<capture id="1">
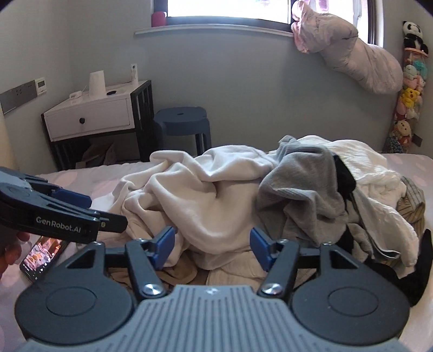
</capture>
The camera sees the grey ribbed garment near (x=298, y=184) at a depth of 23cm.
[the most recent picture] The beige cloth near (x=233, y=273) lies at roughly 24cm from the camera.
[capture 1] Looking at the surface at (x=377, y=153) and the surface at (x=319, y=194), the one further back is the surface at (x=377, y=153).
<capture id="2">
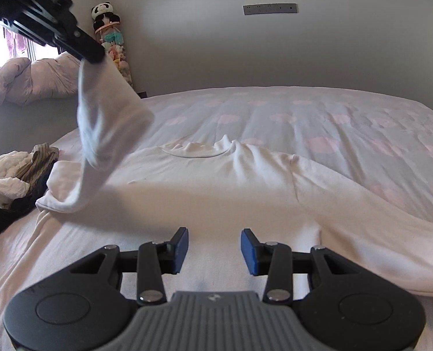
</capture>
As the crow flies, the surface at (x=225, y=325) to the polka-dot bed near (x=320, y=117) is 58cm.
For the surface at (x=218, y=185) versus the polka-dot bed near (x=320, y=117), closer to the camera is the surface at (x=218, y=185).
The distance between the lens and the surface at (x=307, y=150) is 37cm.
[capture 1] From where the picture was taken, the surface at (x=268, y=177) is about 24cm away.
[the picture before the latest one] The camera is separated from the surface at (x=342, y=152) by 35cm.
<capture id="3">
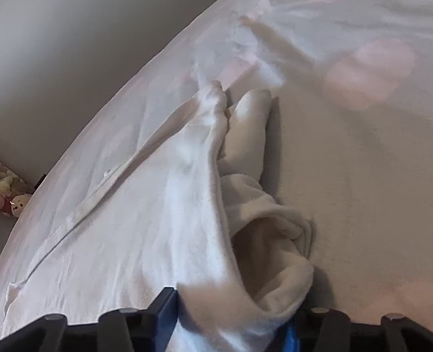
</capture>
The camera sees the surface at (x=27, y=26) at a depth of 156cm.
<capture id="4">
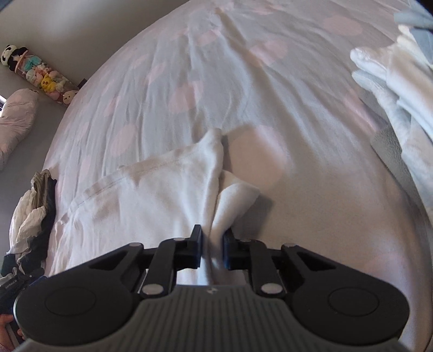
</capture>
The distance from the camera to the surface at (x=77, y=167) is 44cm.
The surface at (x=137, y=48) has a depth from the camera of 63cm.
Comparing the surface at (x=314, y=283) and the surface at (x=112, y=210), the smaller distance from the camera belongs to the surface at (x=314, y=283).
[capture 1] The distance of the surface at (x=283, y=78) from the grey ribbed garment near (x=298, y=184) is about 116cm.
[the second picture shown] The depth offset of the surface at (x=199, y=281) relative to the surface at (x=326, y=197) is -7cm.
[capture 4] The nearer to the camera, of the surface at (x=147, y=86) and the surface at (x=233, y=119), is the surface at (x=233, y=119).
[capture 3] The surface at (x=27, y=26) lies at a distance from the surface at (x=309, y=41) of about 185cm.
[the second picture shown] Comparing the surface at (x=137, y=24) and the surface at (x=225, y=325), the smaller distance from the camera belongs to the surface at (x=225, y=325).
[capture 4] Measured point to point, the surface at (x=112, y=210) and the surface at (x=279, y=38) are 38cm apart.
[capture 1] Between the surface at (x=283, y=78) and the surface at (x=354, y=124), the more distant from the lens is the surface at (x=354, y=124).
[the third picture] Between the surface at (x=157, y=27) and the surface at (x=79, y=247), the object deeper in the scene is the surface at (x=157, y=27).
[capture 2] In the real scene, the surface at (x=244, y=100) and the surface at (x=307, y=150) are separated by 43cm, point to point.
